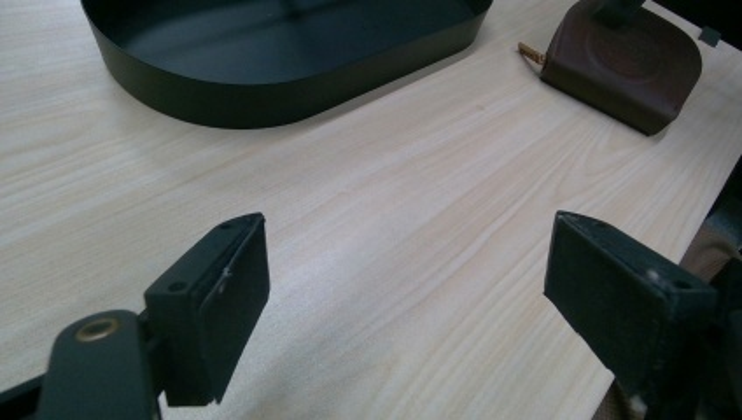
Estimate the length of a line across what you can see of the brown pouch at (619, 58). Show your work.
Real size ≈ 10.5 cm
Edges: (559, 27), (688, 94)
Size in the image = √((688 - 559)² + (94 - 27)²) = 145 px
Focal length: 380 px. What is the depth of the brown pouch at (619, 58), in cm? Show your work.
Depth = focal length × real size / size in the image = 380 × 10.5 / 145 = 27.5 cm
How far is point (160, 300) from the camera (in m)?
0.064
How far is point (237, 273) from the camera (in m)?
0.080
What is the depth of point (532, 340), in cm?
16.6
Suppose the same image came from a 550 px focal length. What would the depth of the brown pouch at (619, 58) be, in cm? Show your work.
Depth = focal length × real size / size in the image = 550 × 10.5 / 145 = 39.8 cm
